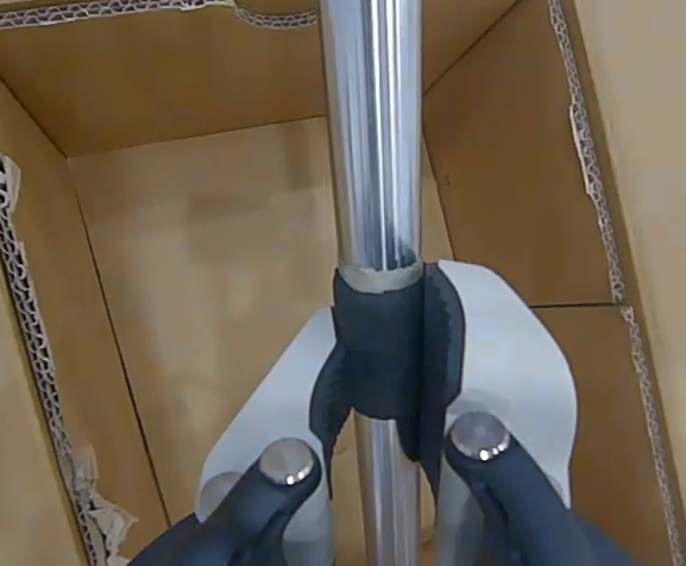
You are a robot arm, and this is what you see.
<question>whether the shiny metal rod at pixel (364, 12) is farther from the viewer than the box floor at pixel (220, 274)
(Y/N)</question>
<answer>N</answer>
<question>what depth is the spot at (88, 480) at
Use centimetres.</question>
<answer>about 19.7 centimetres</answer>
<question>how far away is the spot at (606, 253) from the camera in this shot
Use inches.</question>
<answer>about 9.5 inches</answer>
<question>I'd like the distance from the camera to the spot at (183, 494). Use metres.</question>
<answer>about 0.338 metres</answer>
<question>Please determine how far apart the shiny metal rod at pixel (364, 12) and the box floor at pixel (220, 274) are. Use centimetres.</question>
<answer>about 27.5 centimetres</answer>
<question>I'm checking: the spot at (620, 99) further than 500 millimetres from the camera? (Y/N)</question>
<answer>N</answer>
